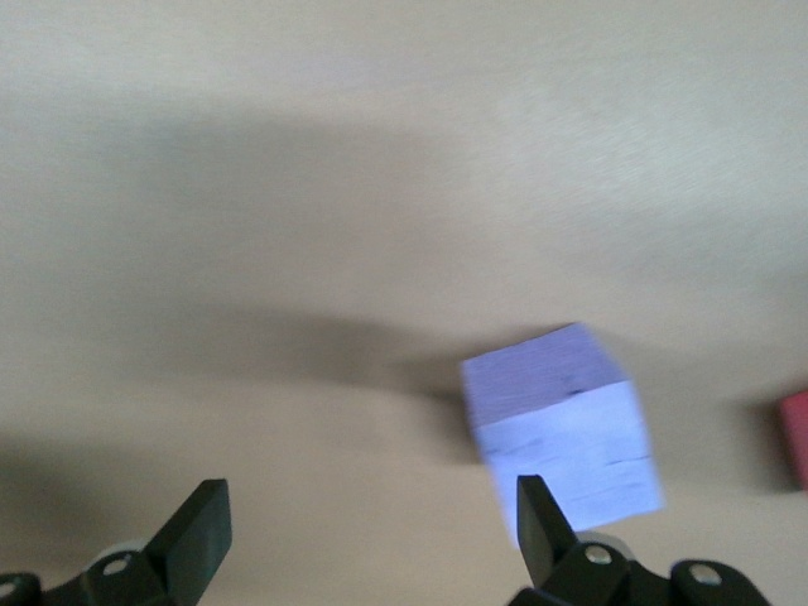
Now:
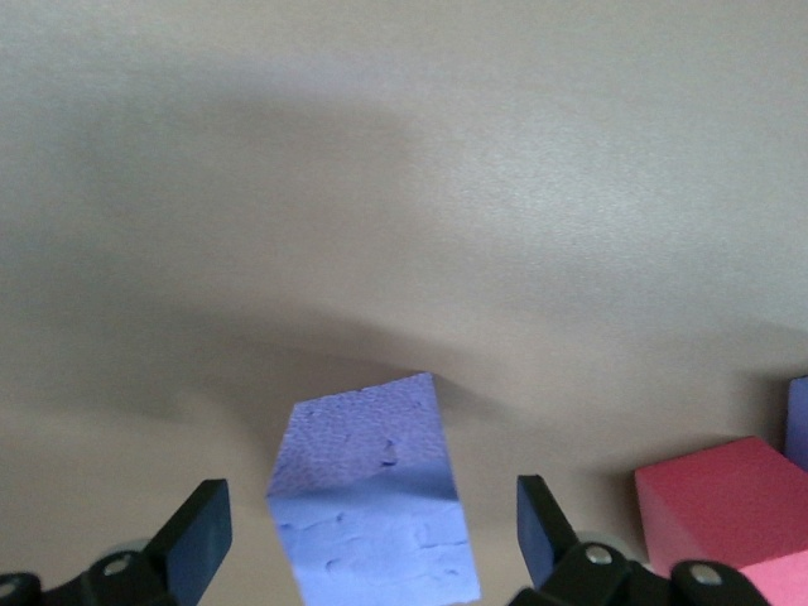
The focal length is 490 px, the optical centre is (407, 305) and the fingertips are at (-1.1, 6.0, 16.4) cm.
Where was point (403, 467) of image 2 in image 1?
[586, 394]
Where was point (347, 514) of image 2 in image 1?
[543, 438]
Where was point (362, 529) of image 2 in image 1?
[557, 450]
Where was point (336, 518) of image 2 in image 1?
[534, 442]
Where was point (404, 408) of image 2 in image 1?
[568, 351]
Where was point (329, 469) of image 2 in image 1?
[520, 402]
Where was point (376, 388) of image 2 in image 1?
[534, 340]
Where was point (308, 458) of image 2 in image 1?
[499, 397]
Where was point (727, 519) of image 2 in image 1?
out of view
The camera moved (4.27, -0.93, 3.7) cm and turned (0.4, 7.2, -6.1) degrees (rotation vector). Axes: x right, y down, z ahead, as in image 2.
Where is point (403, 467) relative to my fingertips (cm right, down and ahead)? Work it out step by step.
In image 1: (586, 394)
Lens distortion: small
Corrected for the turn = (586, 394) rotated by (-0.4, -7.2, 6.1) degrees = (509, 409)
Disparity in x = 509 − 403 = 106 px
Pixels from centre = 509 − 407 = 102 px
Depth = (focal length × move right − pixels from centre × move ahead) ÷ disparity = (490 × 4.27 − 102 × 3.7) ÷ 106 = (2092.3 − 377.4) ÷ 106 = 1714.9 ÷ 106 = 16.2 cm
Right of the camera = (x − centre x) × depth ÷ focal length = (403 − 407) × 16.2 ÷ 490 = -0.1 cm
Down from the camera = (y − centre y) × depth ÷ focal length = (467 − 305) × 16.2 ÷ 490 = 5.4 cm
Offset = (right, down, depth) − fingertips = (-0.1, 5.4, 16.2) − (-1.1, 6.0, 16.4) = (1.0, -0.6, -0.2) cm
Is that point where the fingertips would close? yes
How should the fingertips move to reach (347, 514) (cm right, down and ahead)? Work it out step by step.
In image 1: (543, 438)
Lens distortion: small
Corrected for the turn = (543, 438) rotated by (-0.4, -7.2, 6.1) degrees = (464, 449)
Disparity in x = 464 − 347 = 117 px
Pixels from centre = 464 − 407 = 57 px
Depth = (focal length × move right − pixels from centre × move ahead) ÷ disparity = (490 × 4.27 − 57 × 3.7) ÷ 117 = (2092.3 − 210.9) ÷ 117 = 1881.4 ÷ 117 = 16.1 cm
Right of the camera = (x − centre x) × depth ÷ focal length = (347 − 407) × 16.1 ÷ 490 = -2.0 cm
Down from the camera = (y − centre y) × depth ÷ focal length = (514 − 305) × 16.1 ÷ 490 = 6.9 cm
Offset = (right, down, depth) − fingertips = (-2.0, 6.9, 16.1) − (-1.1, 6.0, 16.4) = (-0.9, 0.9, -0.3) cm
Is that point where the fingertips would close? yes
